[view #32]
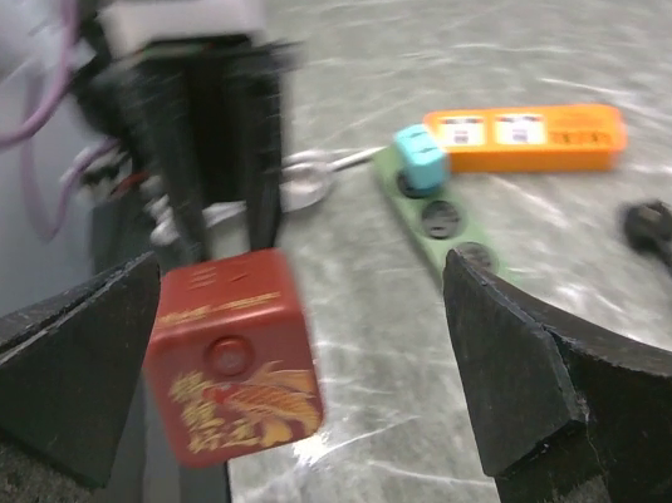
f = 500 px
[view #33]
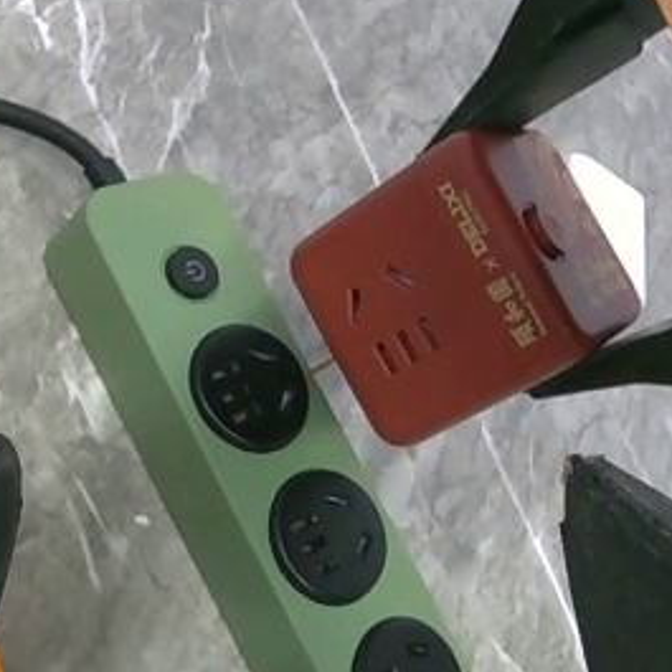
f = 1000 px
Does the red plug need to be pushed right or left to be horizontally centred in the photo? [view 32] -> Right.
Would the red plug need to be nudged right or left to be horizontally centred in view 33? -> Left.
